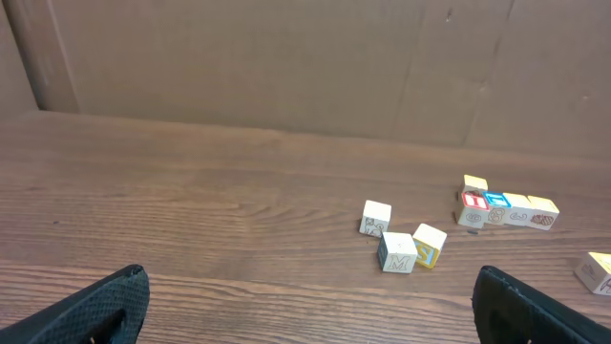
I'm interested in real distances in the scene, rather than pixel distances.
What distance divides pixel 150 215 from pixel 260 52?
33.8 cm

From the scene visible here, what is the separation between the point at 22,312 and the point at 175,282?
115mm

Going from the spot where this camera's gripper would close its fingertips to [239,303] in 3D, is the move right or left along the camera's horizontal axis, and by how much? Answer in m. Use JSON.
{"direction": "left", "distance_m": 0.059}

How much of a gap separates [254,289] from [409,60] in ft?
1.509

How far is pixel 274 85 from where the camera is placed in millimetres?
577

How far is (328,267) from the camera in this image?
0.318 meters

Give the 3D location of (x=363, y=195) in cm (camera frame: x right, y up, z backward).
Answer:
(7.9, -3.2, -43.8)

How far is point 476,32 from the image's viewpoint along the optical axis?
520mm

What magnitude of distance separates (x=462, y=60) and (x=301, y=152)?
0.326 metres

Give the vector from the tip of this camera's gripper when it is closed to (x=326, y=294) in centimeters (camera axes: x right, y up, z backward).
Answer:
(1.9, -8.0, -19.4)

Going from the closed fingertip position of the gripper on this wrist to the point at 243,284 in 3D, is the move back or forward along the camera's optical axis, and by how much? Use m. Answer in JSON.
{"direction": "forward", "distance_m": 0.197}

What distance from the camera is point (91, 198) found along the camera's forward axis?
38.3cm

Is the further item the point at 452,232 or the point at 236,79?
the point at 236,79

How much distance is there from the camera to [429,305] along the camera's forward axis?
288 millimetres

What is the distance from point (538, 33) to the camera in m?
0.519

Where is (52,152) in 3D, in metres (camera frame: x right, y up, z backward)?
(-0.392, 0.031, -0.471)

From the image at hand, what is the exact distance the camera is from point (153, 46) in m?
0.556

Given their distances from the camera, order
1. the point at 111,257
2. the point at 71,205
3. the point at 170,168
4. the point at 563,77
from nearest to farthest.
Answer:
the point at 111,257
the point at 71,205
the point at 170,168
the point at 563,77

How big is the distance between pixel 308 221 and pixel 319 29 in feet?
1.106

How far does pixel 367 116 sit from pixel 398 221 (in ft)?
0.864

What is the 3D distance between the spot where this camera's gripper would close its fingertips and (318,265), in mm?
233

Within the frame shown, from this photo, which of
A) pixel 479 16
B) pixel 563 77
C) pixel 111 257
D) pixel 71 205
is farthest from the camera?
pixel 563 77

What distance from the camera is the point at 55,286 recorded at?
27.2 cm

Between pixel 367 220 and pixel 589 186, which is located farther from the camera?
pixel 589 186

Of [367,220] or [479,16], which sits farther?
[479,16]

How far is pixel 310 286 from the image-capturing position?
0.972 ft

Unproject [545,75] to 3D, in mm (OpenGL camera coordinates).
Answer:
(428, 175, -550)
